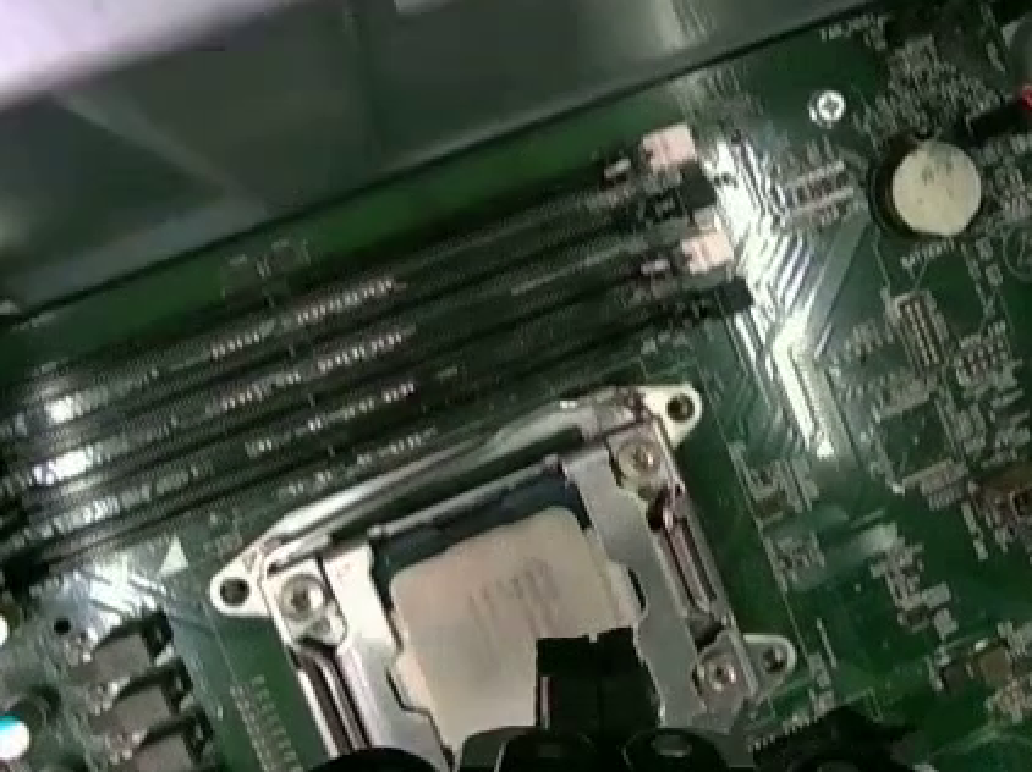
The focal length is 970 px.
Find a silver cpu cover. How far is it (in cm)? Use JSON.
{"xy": [409, 589], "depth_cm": 18.3}
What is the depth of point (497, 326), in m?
0.192
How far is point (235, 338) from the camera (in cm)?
18.5
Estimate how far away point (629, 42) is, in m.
0.149
